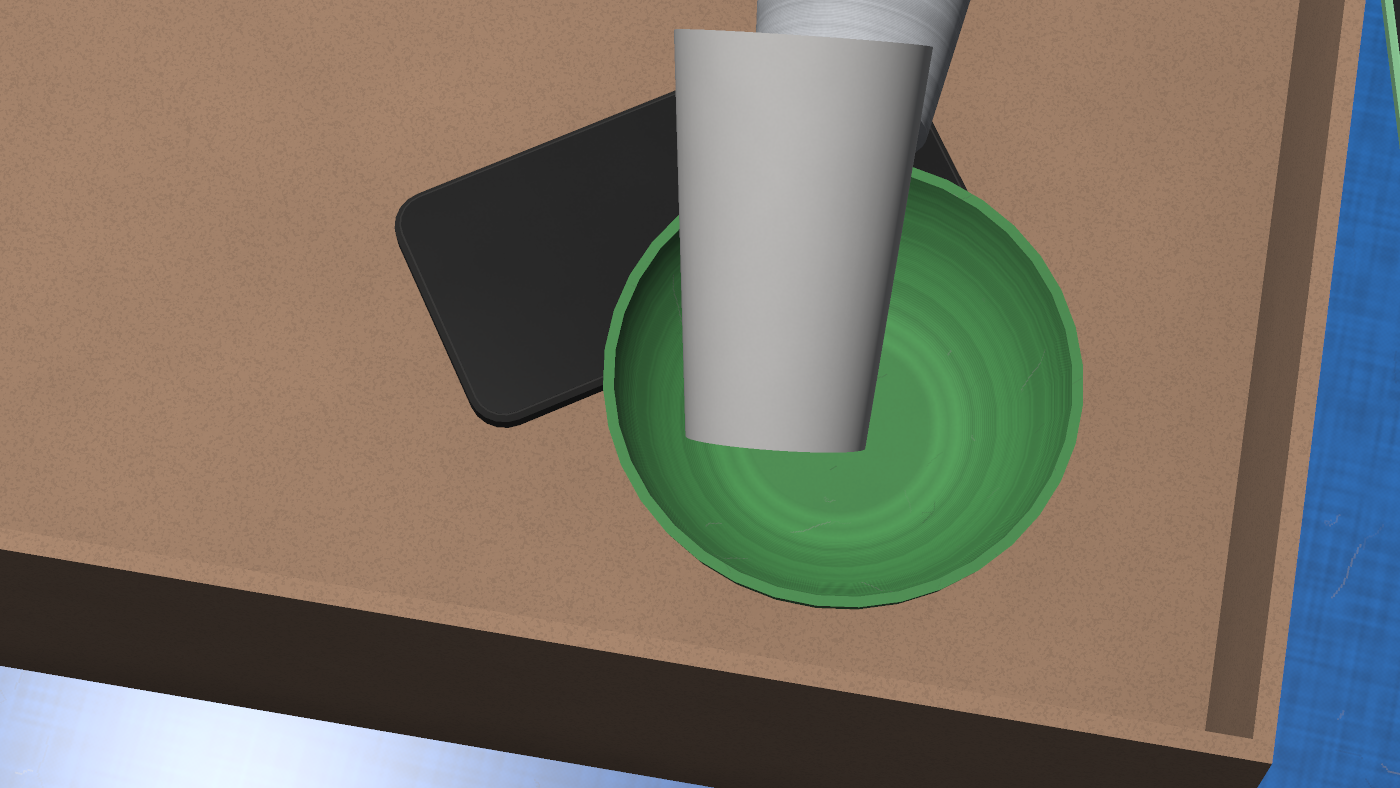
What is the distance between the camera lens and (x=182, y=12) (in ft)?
3.561

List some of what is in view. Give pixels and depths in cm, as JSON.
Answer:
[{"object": "cup", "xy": [790, 229], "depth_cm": 94.8}]

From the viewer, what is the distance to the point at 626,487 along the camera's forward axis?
103.5 cm

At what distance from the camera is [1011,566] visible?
102.7 centimetres

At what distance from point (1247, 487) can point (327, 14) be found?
309 millimetres

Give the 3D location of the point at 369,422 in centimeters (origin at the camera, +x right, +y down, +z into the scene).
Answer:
(-9.5, 0.8, 104.1)

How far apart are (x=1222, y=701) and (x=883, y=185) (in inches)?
6.58

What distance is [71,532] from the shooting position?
1.029 m

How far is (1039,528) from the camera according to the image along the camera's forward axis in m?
1.031

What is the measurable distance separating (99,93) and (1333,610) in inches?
15.39

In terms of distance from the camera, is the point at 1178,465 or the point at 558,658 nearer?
the point at 558,658

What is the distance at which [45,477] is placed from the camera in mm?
1035

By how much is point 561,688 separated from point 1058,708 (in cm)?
13.2

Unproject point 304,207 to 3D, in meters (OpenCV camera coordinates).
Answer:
(-0.116, -0.055, 1.064)

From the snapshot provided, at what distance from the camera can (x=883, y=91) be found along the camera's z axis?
950mm

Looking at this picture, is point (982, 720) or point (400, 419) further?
point (400, 419)

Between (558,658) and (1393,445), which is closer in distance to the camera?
(558,658)

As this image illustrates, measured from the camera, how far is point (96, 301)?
1053mm
